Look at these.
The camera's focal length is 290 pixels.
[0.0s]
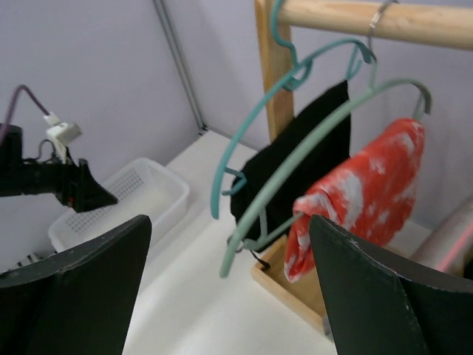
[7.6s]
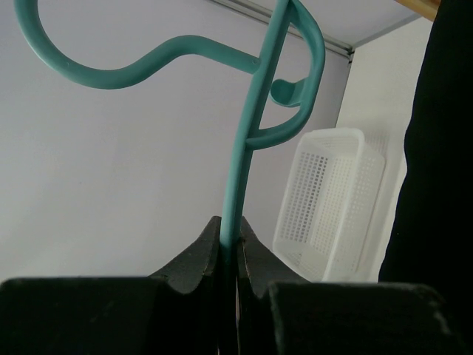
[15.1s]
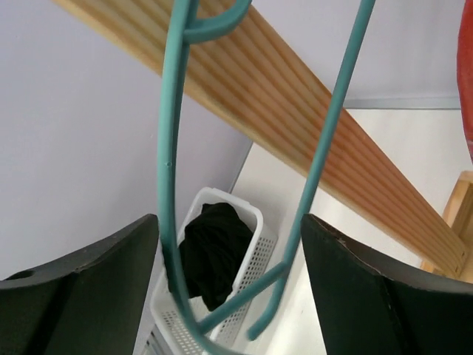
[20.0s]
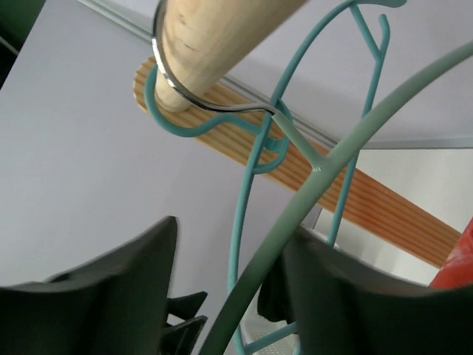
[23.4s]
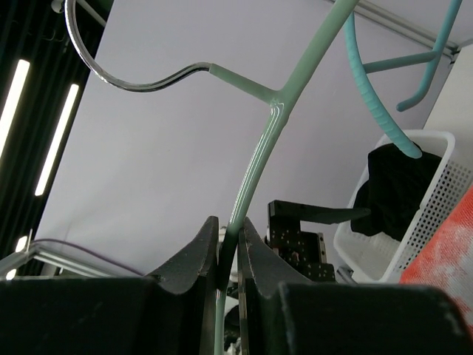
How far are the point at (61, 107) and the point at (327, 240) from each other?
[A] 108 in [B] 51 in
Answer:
A
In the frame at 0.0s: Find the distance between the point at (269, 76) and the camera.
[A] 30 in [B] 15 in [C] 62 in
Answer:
B
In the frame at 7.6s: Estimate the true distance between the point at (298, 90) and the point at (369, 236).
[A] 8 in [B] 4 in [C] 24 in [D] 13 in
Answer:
C
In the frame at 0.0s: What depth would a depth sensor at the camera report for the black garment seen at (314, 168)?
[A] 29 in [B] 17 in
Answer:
B
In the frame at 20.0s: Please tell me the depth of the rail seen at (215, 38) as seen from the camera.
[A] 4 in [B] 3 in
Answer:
B
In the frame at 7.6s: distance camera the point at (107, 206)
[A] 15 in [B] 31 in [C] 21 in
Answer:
B
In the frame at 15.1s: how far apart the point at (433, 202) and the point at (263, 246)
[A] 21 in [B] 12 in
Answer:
B
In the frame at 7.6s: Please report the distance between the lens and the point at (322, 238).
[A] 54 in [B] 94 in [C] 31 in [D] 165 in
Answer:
C
